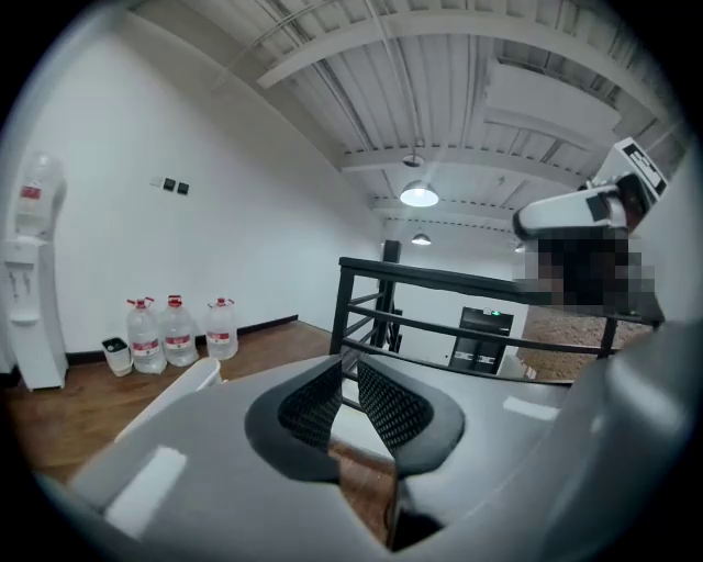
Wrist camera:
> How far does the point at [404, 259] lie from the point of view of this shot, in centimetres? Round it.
Approx. 571 centimetres
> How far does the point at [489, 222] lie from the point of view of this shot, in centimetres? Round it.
Approx. 415 centimetres
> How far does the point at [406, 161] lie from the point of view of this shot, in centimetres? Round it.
Approx. 188 centimetres
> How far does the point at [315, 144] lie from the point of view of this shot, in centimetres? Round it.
Approx. 204 centimetres
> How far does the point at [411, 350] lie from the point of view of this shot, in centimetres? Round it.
Approx. 550 centimetres
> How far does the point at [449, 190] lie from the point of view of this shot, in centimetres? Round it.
Approx. 321 centimetres
